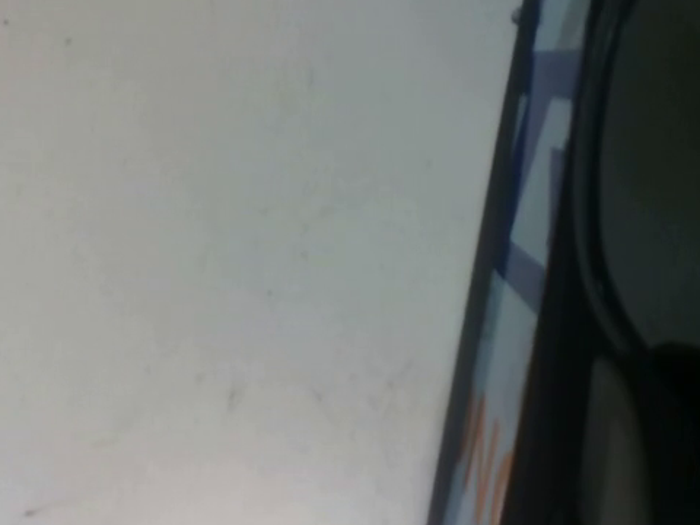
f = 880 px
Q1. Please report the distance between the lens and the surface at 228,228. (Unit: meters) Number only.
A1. 0.171

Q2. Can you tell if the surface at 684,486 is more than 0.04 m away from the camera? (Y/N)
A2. Y

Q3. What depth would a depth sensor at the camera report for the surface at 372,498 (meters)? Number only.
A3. 0.181

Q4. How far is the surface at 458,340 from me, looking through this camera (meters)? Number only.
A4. 0.176

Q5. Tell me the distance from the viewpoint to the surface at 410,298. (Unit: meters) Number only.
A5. 0.174

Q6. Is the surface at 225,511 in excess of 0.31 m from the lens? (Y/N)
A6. N

